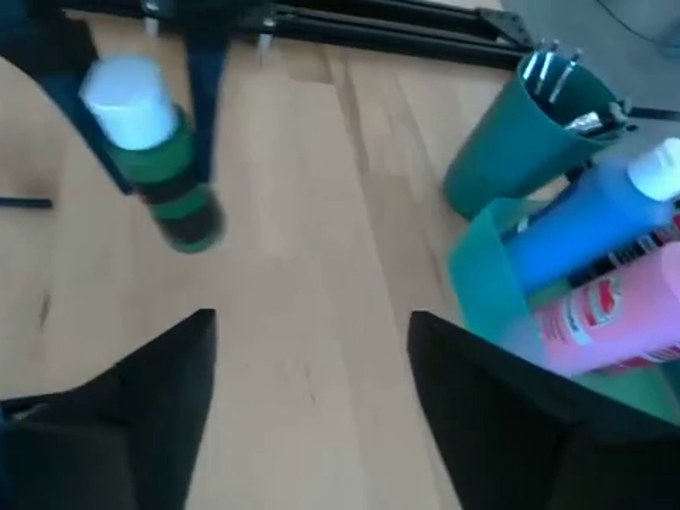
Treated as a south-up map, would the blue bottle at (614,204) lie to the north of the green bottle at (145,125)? yes
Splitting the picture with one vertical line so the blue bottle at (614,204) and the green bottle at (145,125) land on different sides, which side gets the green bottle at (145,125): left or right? left
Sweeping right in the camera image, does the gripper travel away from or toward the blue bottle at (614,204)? toward
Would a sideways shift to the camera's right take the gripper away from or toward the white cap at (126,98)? away from
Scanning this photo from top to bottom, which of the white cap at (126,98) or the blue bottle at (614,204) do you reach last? the blue bottle
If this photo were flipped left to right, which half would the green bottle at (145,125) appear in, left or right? right
